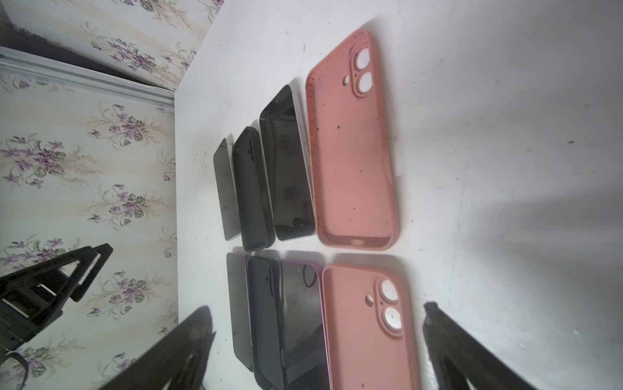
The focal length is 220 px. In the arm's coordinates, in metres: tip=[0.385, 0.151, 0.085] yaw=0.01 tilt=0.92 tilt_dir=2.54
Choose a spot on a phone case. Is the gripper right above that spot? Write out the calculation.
Phone case: at (358, 222)
Going straight down, the gripper lands at: (397, 275)
Gap right in the image ~ -0.035 m
Gap up in the image ~ 0.030 m
Image right, in the arm's axes = (cos(yaw), sin(yaw)) = (cos(0.01), sin(0.01)) = (1.000, 0.010)
Image up, in the arm's axes = (-sin(yaw), cos(yaw)) = (-0.010, 1.000)
Move = gap right * image right + gap up * image up = -0.035 * (1.000, 0.010) + 0.030 * (-0.010, 1.000) = (-0.035, 0.030) m
New position = tip + move = (0.385, 0.151) + (-0.035, 0.030) = (0.350, 0.181) m
Distance to move = sqrt((-0.035)**2 + 0.030**2) = 0.046 m
Lined up (within 0.02 m)? 0.046 >= 0.02, so no
